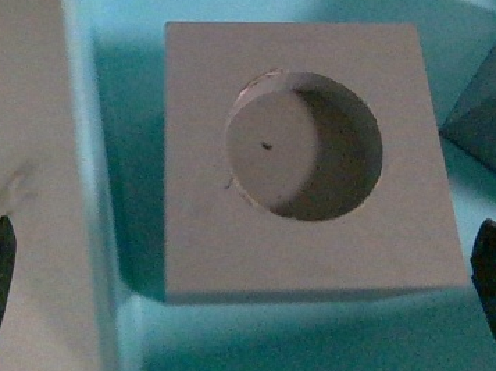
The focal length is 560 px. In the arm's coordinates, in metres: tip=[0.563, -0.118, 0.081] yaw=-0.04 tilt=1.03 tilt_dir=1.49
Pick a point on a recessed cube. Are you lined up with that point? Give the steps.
Recessed cube: pixel (307, 178)
Going straight down, the gripper lands at: (191, 292)
Offset right in the picture ≈ 0.039 m
Offset up in the picture ≈ 0.038 m
Picture right, in the arm's axes = (cos(yaw), sin(yaw)) = (cos(-0.04), sin(-0.04)) = (0.999, -0.040)
Picture up, in the arm's axes = (-sin(yaw), cos(yaw)) = (0.040, 0.999)
Move = offset right · picture right + offset up · picture up = 0.039 · (0.999, -0.040) + 0.038 · (0.040, 0.999) = (0.040, 0.036) m
New position = tip + move = (0.563, -0.118) + (0.040, 0.036) = (0.603, -0.082) m
Length of the move = √(0.040² + 0.036²) = 0.054 m
Lined up (within 0.02 m)? 0.054 ≥ 0.02, so no
